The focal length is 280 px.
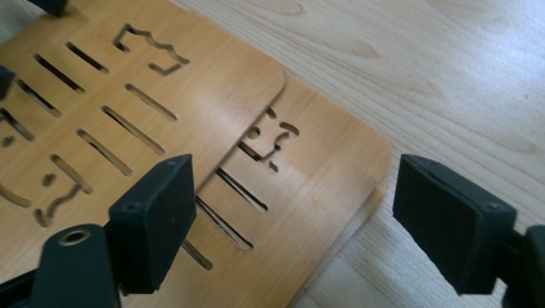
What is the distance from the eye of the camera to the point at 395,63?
144 millimetres

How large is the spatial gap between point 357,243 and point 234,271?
5.0 cm

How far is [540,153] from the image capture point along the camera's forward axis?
122mm

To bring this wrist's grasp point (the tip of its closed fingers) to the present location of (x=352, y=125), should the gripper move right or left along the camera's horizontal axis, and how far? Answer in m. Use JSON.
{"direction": "right", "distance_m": 0.027}

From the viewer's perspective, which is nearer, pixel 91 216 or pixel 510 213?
pixel 510 213

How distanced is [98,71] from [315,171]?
0.120m

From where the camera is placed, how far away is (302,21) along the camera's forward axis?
15.8cm

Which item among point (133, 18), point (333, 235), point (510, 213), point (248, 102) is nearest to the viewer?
point (510, 213)

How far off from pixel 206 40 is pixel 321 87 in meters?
0.065

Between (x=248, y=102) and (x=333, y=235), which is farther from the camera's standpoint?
(x=248, y=102)

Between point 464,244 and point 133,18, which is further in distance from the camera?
point 133,18

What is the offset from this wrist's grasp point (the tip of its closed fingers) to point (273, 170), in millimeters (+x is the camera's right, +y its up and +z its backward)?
(-8, 0, -5)

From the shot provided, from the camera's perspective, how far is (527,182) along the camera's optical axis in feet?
0.386

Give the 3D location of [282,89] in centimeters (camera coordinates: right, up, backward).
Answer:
(0.5, 3.0, -13.2)

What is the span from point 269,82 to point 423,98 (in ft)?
0.248

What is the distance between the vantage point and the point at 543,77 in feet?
0.449

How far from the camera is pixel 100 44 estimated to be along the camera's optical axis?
0.147 meters

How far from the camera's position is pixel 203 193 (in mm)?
114

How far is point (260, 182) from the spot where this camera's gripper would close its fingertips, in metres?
0.015

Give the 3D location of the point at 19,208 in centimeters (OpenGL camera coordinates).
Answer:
(-10.5, -2.3, -11.6)

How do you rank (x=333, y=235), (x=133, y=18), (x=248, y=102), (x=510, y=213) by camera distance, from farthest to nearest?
(x=133, y=18), (x=248, y=102), (x=333, y=235), (x=510, y=213)

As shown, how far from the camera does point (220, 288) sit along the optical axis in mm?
100

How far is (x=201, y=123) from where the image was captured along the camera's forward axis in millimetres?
126

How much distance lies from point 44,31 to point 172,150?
0.109 m

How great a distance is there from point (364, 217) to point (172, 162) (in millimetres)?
75

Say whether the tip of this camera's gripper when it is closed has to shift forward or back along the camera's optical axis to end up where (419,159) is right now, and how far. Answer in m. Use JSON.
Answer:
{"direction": "back", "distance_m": 0.031}

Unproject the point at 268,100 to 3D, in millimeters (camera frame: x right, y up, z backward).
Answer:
(-2, 25, -130)
